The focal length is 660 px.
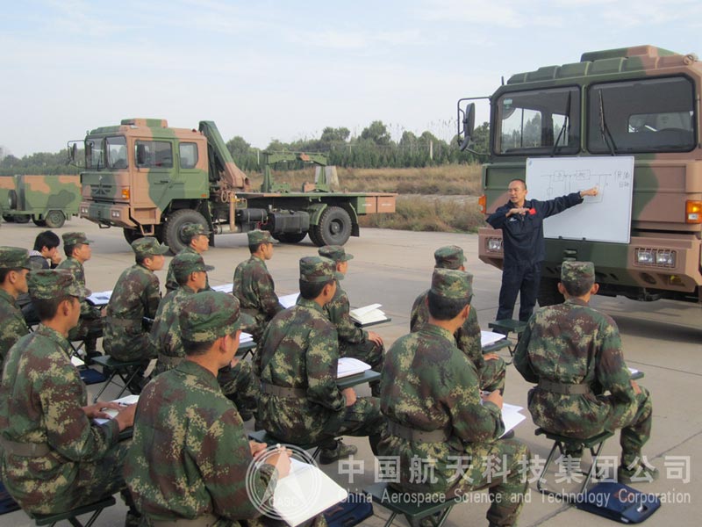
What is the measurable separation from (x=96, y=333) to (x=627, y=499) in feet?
15.6

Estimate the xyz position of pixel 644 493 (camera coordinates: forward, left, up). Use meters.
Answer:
(3.78, -1.69, -1.32)

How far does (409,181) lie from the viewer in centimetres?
2905

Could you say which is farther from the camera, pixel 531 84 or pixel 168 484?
pixel 531 84

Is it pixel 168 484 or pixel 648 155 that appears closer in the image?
pixel 168 484

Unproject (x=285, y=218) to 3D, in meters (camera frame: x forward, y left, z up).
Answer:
(15.68, 1.56, 1.08)

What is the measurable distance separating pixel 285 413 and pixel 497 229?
454cm

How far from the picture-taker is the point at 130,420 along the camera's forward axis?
315cm

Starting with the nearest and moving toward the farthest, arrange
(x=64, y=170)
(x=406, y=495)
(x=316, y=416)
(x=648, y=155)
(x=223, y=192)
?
(x=406, y=495) → (x=316, y=416) → (x=648, y=155) → (x=223, y=192) → (x=64, y=170)

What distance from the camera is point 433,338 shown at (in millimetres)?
2881

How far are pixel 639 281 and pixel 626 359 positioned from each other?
81 cm

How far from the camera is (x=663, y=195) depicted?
6230 mm

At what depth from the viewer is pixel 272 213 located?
15.8 meters

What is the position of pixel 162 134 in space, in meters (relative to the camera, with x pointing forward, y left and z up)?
(13.95, 4.01, 2.74)

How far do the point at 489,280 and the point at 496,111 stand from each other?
4189 millimetres

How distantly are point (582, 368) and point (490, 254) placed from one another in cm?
416

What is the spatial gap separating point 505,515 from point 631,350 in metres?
4.31

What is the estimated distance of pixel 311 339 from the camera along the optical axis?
137 inches

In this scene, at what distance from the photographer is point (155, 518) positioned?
7.77ft

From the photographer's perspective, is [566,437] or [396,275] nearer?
[566,437]

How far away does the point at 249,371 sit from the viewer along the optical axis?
477 centimetres

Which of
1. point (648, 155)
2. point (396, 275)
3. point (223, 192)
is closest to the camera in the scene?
point (648, 155)

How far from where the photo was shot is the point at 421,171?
30984mm
